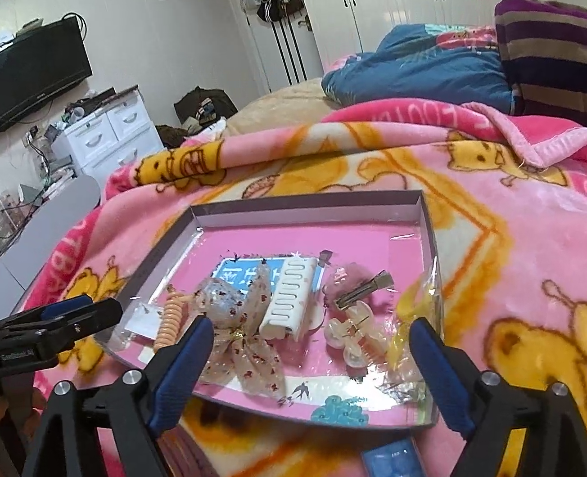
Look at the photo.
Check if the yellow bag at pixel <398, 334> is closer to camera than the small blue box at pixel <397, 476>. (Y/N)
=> N.
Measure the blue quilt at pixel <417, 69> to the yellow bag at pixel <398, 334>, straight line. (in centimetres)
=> 54.3
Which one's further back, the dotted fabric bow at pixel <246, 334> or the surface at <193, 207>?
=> surface at <193, 207>
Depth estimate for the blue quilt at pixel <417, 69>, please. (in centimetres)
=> 45.6
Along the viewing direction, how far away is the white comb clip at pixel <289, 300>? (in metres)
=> 0.195
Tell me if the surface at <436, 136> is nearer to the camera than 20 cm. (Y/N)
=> N.
